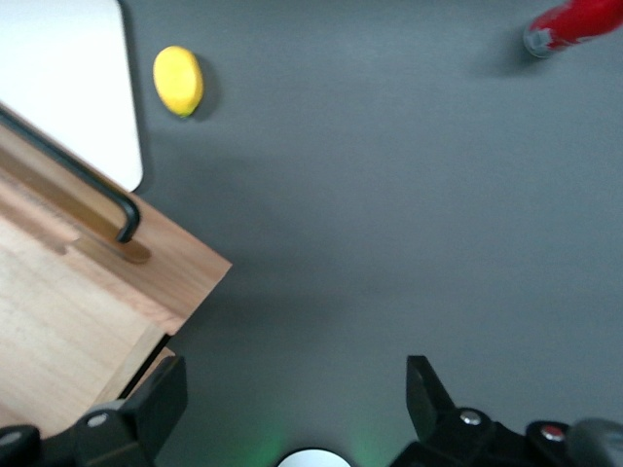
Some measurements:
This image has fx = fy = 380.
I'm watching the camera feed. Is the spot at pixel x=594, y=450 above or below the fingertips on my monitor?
Below.
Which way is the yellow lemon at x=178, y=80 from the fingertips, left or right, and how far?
Left 16.5 centimetres.
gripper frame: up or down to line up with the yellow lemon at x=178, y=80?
Up.
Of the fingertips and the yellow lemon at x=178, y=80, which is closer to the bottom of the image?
The fingertips.
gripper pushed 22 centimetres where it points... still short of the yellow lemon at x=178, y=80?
Yes.
